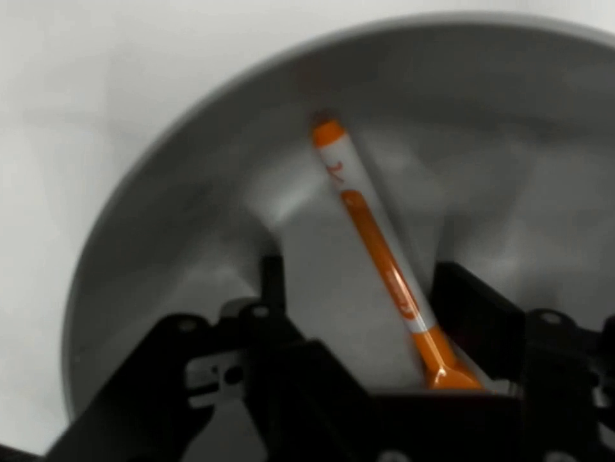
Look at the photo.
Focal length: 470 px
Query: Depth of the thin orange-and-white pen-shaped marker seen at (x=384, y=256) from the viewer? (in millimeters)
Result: 153 mm
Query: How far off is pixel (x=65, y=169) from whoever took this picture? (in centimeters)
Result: 15.4 cm
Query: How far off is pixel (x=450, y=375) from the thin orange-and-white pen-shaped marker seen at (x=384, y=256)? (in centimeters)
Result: 4.7 cm
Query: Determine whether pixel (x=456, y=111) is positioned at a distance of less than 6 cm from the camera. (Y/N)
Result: N
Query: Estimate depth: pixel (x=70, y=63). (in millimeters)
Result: 145 mm
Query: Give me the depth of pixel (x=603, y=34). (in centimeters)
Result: 14.8 cm
